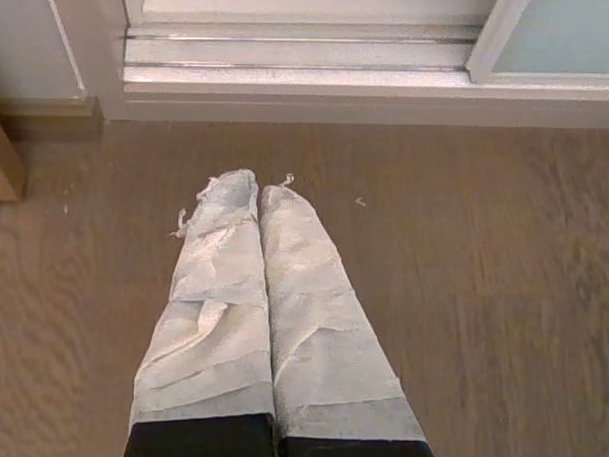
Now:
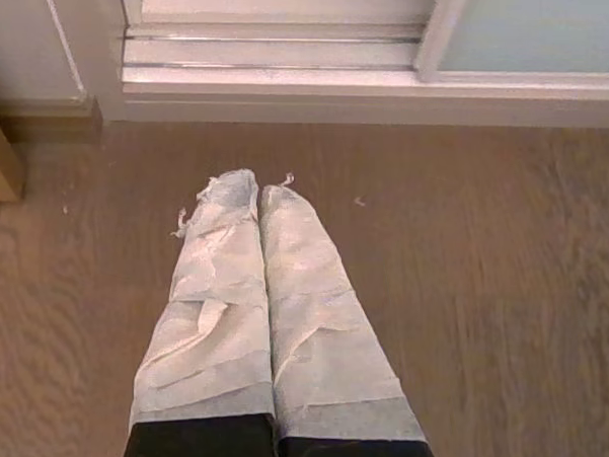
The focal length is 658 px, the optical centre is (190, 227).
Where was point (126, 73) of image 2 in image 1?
[127, 72]
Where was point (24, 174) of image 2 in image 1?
[25, 173]
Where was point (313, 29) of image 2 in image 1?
[314, 29]
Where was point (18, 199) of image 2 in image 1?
[19, 198]
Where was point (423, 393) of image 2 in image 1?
[423, 393]
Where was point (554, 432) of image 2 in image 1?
[555, 432]
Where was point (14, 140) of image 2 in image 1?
[15, 139]
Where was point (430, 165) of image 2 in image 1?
[431, 165]
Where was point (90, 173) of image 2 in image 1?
[91, 173]
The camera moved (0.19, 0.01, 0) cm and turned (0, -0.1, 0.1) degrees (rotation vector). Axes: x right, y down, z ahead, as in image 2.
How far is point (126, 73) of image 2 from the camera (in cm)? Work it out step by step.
Match in image 1: (127, 72)
Lens distortion: small
Corrected for the turn = (127, 72) rotated by (0, 0.1, -0.1) degrees = (128, 72)
Parallax in x = 128 - 126 = 2 px, too small to triangulate
Estimated depth ≈ 82.7 cm
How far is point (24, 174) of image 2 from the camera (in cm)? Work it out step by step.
Match in image 1: (25, 173)
Lens distortion: small
Corrected for the turn = (25, 173) rotated by (0, 0.1, -0.1) degrees = (26, 173)
Parallax in x = 26 - 24 = 2 px, too small to triangulate
Estimated depth ≈ 83.3 cm
